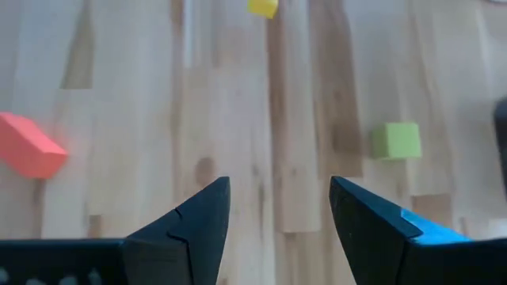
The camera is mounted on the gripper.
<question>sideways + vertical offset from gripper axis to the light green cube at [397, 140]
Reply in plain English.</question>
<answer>Move 110 millimetres right and 21 millimetres down.</answer>
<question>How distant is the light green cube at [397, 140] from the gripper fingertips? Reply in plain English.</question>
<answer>Distance is 160 millimetres.</answer>
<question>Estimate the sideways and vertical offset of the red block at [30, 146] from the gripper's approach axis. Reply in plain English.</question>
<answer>Move 211 millimetres left and 26 millimetres down.</answer>
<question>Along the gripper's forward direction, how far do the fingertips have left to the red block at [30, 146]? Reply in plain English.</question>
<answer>About 111 millimetres along the axis.</answer>
